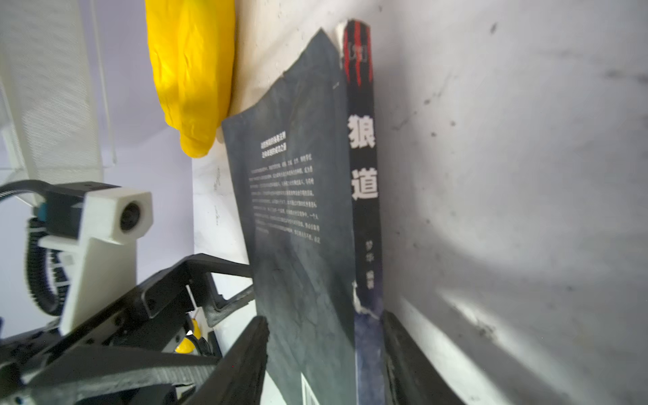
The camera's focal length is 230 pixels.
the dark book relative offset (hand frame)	1 centimetre to the left; 6 centimetres up; 4 centimetres forward
